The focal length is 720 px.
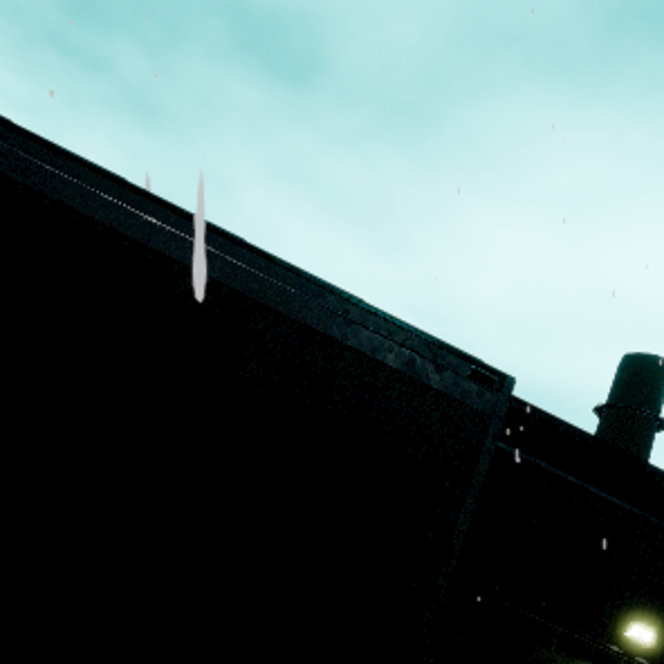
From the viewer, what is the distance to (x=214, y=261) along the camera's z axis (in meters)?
3.15

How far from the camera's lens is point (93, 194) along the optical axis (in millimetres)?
2990

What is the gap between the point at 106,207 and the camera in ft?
9.85

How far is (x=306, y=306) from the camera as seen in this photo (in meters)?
3.28

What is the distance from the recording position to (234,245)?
10.7 feet

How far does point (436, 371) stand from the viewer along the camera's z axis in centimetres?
347
